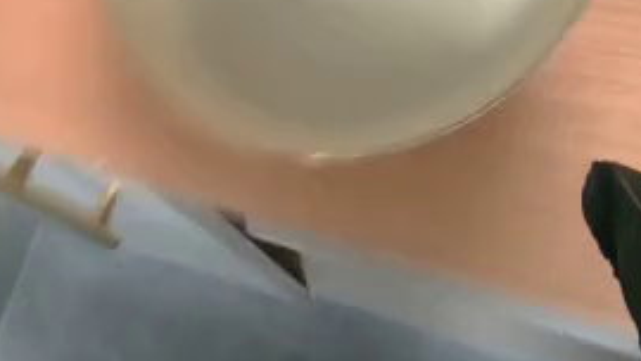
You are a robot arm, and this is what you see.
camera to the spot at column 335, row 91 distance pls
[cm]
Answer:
Close to 24.4 centimeters.
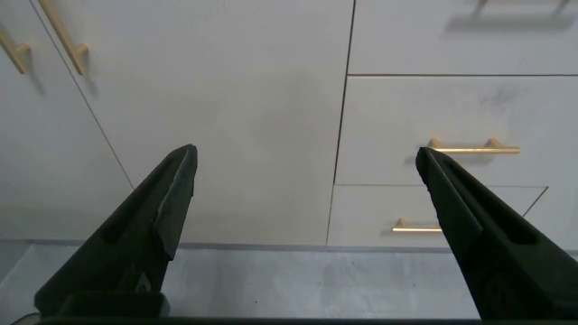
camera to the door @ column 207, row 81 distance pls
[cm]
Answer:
Close to 40.4 centimeters.
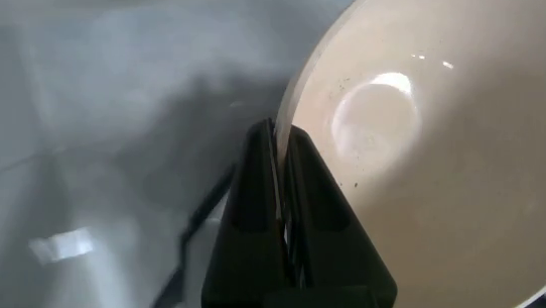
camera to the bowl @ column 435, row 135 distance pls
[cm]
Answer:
Close to 17.6 centimeters.
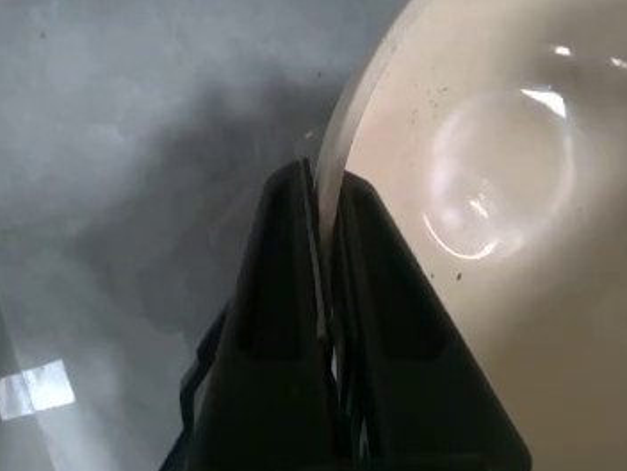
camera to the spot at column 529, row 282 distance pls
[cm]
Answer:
Close to 17.2 centimeters.
